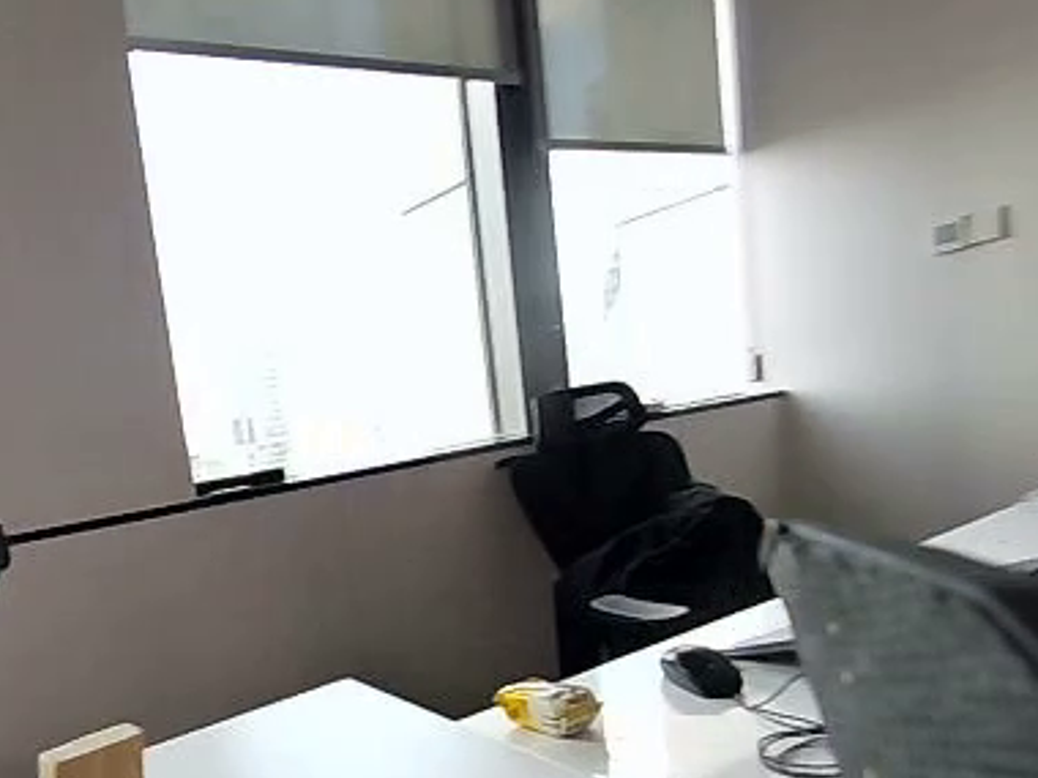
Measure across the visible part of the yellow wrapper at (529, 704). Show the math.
Physical size ≈ 10.2 cm
Endpoints: (494, 700), (594, 714)
Size in the image = √((594 - 494)² + (714 - 700)²) = 101 px
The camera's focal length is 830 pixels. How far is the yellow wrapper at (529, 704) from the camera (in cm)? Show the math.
Depth = focal length · physical size / size in the image = 830 · 10.2 / 101 = 83.8 cm
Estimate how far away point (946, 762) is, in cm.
6.4
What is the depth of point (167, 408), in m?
1.586
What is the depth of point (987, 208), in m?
1.984
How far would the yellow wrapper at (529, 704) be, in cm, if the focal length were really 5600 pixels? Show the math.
Depth = focal length · physical size / size in the image = 5600 · 10.2 / 101 = 565.5 cm
